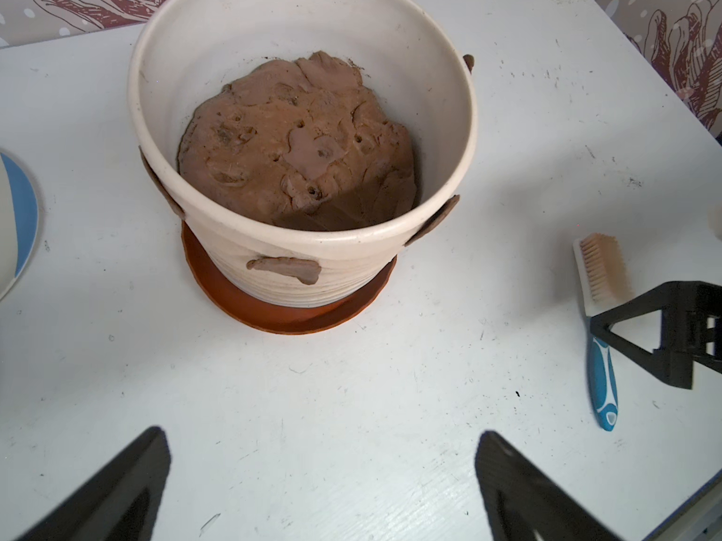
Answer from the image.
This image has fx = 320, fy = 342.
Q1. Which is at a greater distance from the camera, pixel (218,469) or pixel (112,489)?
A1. Pixel (218,469) is the more distant one.

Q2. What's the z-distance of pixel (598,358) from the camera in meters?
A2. About 0.361 m from the camera.

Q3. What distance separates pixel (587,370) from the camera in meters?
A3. Pixel (587,370) sits about 0.364 m away.

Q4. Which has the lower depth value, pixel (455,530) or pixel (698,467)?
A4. Pixel (455,530) is the nearer one.

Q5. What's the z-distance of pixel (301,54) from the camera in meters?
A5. Maybe 0.262 m.

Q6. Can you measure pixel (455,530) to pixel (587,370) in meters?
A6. 0.206 m

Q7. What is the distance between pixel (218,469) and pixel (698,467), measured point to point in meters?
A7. Close to 0.462 m.

